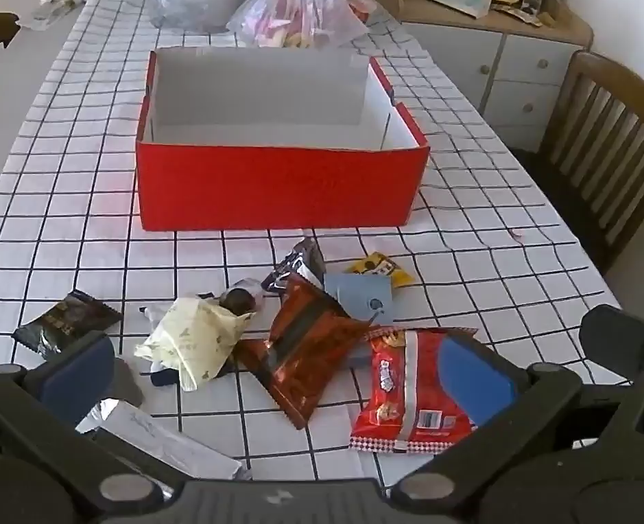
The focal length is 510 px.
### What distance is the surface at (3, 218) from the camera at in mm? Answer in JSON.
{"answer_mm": 459}

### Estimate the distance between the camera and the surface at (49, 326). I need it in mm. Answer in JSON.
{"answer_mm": 353}

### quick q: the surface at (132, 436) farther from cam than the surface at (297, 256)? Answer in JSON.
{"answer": false}

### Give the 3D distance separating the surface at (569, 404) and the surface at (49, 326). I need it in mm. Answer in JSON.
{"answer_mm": 371}

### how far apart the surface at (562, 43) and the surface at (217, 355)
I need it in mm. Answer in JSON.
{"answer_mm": 1196}

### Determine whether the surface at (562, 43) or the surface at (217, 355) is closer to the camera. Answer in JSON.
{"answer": "surface at (217, 355)"}

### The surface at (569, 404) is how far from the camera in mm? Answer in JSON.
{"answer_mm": 83}

